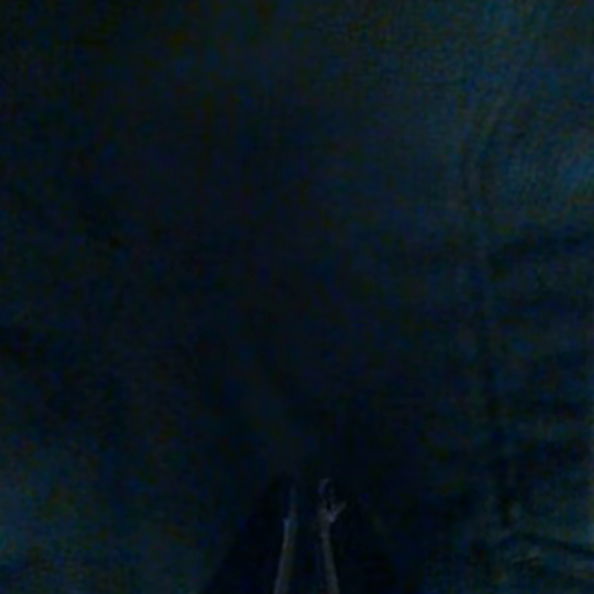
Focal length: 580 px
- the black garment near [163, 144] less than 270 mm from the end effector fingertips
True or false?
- True
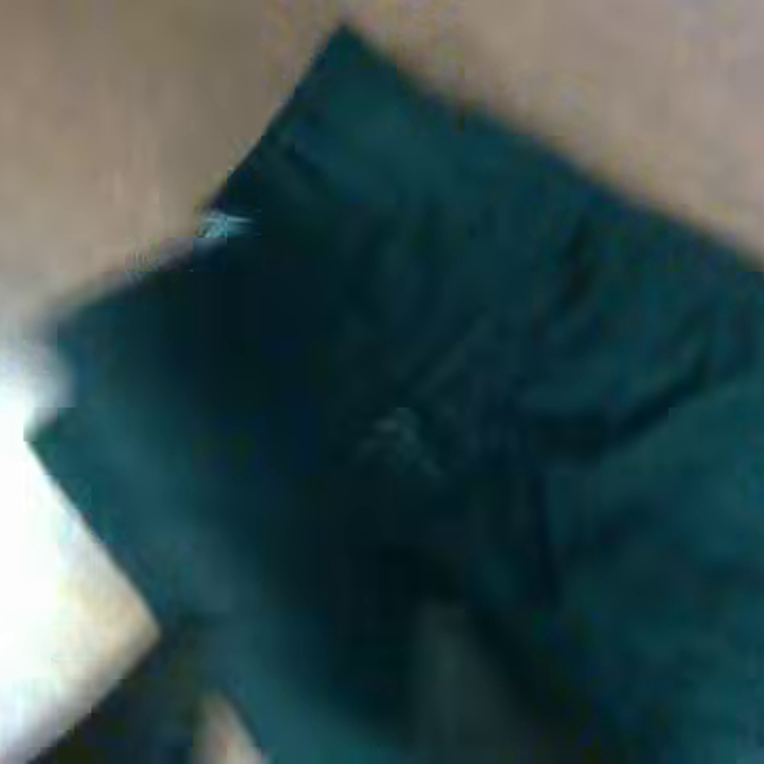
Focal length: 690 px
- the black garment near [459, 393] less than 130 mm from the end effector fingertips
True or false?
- False
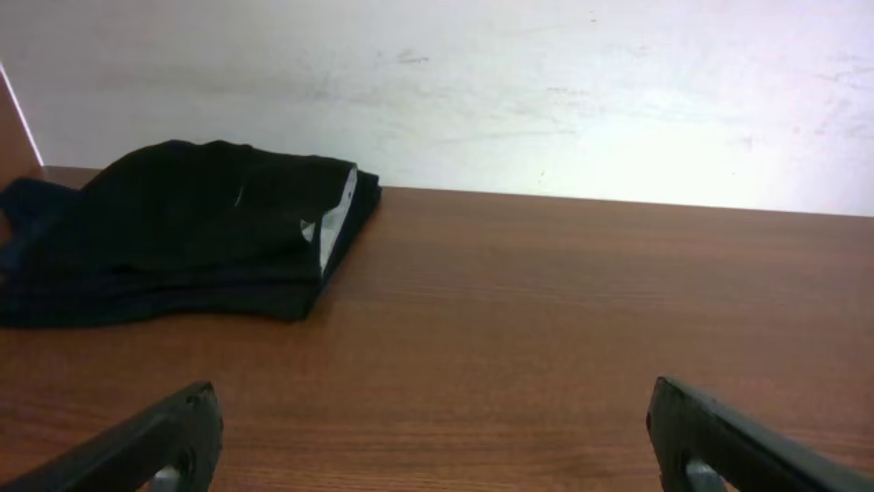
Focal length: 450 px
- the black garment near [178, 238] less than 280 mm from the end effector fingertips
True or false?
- False
